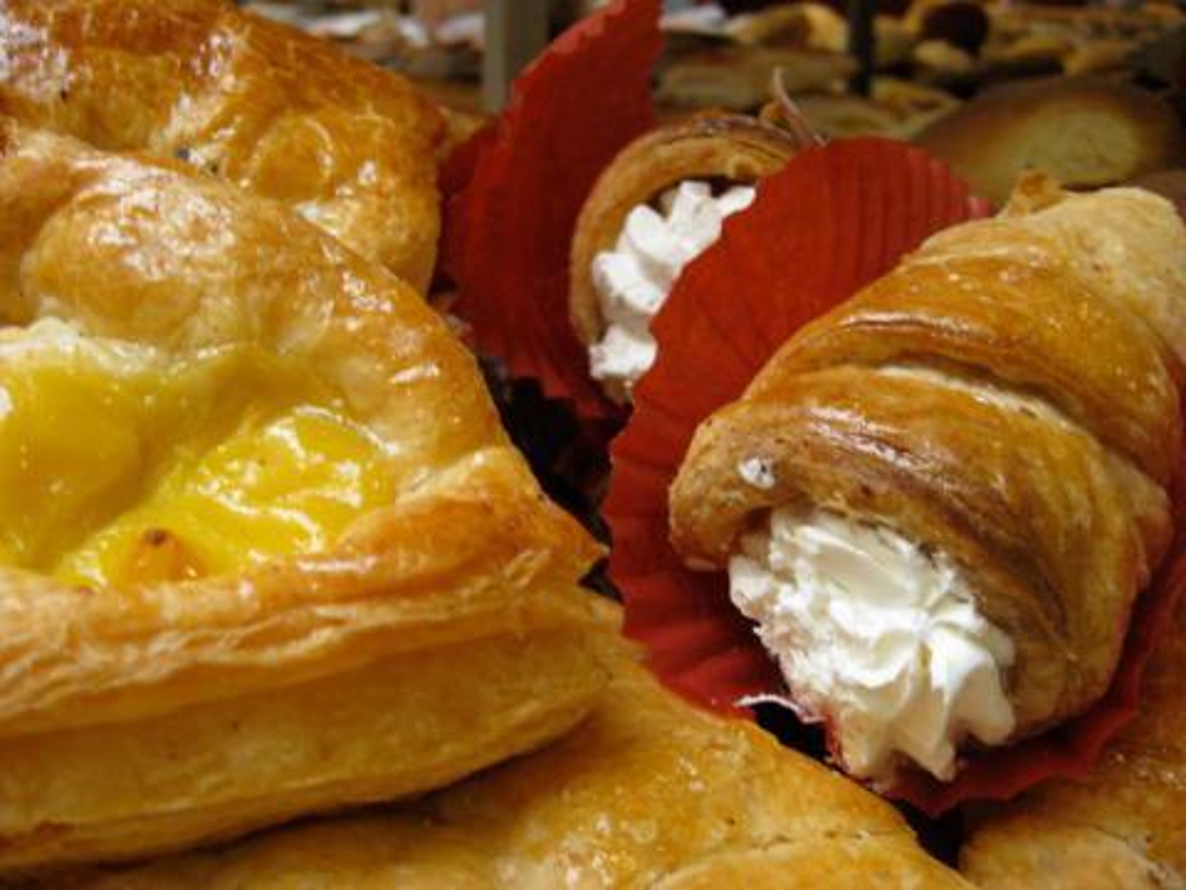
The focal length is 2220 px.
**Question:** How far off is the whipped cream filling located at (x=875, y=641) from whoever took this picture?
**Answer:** 0.259m

